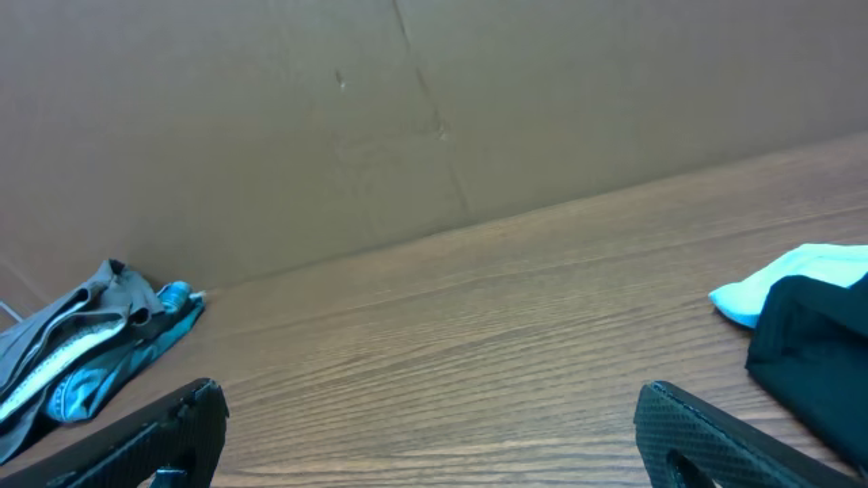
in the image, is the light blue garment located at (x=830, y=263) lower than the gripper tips No.
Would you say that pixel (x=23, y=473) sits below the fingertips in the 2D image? Yes.
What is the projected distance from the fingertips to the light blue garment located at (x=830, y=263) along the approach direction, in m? 0.221 meters more.
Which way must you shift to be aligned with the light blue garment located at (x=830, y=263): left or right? That's right.
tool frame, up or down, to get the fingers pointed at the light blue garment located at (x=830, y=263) Shift down.
